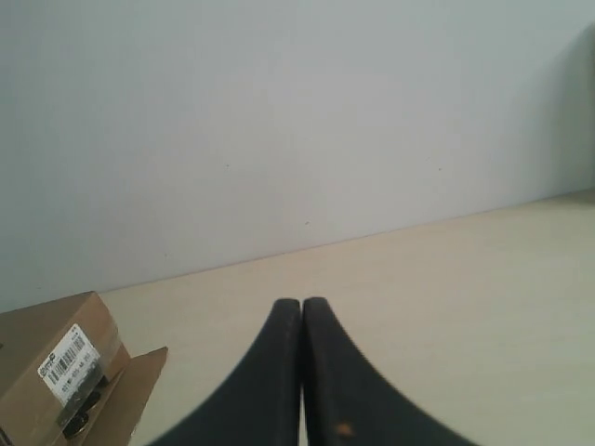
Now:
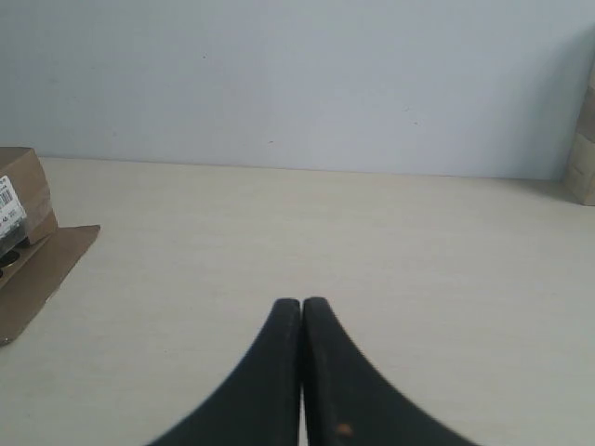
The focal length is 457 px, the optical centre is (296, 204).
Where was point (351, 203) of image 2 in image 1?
[396, 264]
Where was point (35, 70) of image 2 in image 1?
[85, 218]
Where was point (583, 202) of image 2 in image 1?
out of view
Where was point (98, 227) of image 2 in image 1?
[165, 348]
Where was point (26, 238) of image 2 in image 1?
[103, 377]
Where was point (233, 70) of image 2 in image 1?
[254, 170]
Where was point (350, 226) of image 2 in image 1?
[401, 287]
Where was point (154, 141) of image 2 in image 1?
[200, 252]
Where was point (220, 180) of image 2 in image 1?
[267, 273]
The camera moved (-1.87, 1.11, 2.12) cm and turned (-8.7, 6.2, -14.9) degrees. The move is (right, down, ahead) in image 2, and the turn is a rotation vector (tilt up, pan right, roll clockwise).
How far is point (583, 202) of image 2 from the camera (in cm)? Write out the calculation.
Match in image 1: out of view, so can't triangulate
Depth ≈ 61.2 cm
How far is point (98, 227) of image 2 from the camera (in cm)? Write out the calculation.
Match in image 1: (165, 348)
Lens distortion: small
Corrected for the turn = (165, 348) rotated by (8.7, -6.2, 14.9) degrees = (90, 235)
Shift in x = 90 - 98 = -8 px, too small to triangulate
Depth ≈ 54.0 cm
